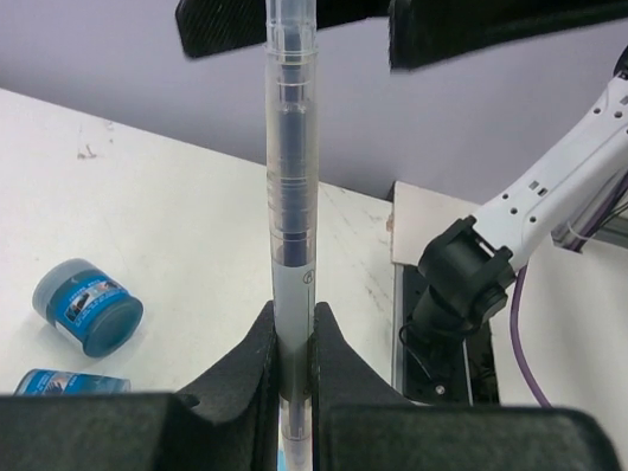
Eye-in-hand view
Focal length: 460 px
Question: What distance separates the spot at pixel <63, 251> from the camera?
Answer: 504 millimetres from the camera.

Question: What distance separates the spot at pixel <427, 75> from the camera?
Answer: 647 millimetres from the camera.

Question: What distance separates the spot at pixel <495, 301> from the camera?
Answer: 421 millimetres from the camera.

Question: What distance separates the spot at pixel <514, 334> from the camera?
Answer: 468 millimetres from the camera.

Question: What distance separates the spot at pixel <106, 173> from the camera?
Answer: 619 millimetres from the camera.

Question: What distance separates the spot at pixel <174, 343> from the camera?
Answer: 453 millimetres from the camera.

